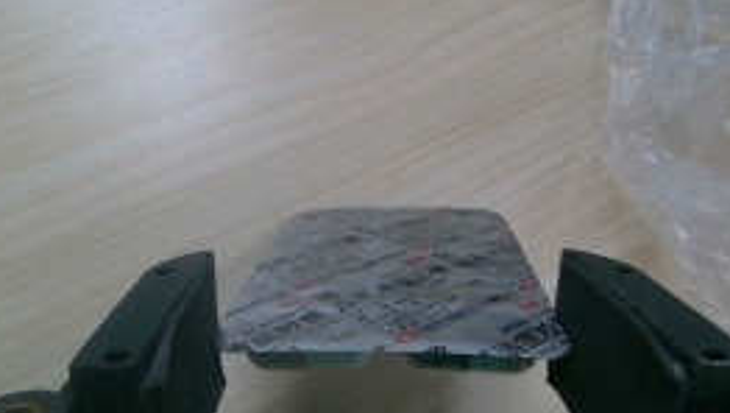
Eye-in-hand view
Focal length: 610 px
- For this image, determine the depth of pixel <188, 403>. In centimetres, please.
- 8.2 centimetres
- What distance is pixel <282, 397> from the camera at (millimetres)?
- 139 millimetres
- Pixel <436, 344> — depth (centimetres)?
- 8.6 centimetres
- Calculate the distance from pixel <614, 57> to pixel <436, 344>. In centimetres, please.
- 18.3 centimetres
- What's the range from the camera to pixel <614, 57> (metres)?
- 0.233 metres
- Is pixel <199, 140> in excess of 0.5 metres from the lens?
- no
